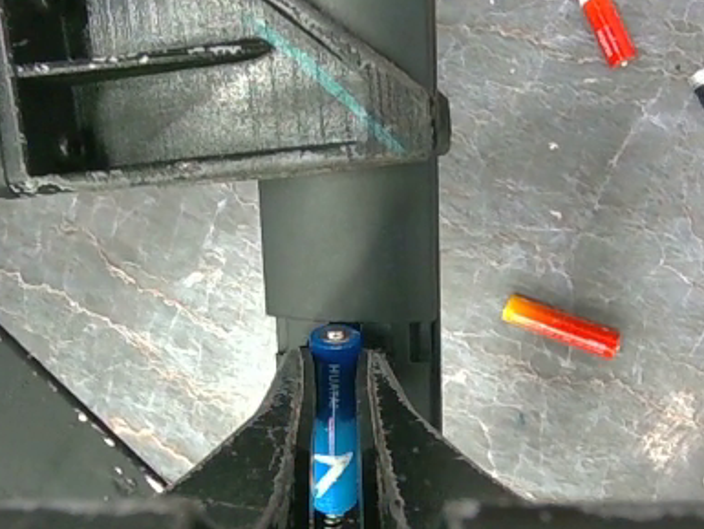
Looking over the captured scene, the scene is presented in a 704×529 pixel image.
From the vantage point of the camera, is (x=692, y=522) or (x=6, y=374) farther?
(x=6, y=374)

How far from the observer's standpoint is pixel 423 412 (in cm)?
15.5

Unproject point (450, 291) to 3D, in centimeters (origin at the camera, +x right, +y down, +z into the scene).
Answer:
(3.9, 1.1, 28.6)

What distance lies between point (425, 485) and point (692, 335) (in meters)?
0.210

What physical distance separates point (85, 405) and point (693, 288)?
273mm

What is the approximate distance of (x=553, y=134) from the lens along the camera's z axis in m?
0.275

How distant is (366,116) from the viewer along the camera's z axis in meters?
0.134

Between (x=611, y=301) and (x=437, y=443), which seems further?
(x=611, y=301)

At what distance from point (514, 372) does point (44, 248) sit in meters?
0.233

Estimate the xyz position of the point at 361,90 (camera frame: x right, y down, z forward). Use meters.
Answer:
(0.002, -0.032, 0.134)

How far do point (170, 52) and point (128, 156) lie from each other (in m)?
0.025

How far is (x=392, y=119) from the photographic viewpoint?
13.4cm

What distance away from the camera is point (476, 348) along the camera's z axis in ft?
0.925

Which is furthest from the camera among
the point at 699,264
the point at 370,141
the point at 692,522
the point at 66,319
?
the point at 66,319

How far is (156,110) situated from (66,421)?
0.803 feet

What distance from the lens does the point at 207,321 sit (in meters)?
0.321

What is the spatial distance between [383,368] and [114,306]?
0.236 m

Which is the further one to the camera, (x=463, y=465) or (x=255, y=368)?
(x=255, y=368)

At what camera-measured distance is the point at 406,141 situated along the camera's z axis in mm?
135

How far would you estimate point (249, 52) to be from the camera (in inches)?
5.41

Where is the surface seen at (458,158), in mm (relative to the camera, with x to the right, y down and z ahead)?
(42, -42, 286)

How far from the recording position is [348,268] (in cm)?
14.8

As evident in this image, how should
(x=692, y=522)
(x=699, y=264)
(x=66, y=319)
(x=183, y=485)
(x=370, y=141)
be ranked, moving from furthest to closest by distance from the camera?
1. (x=66, y=319)
2. (x=699, y=264)
3. (x=370, y=141)
4. (x=183, y=485)
5. (x=692, y=522)
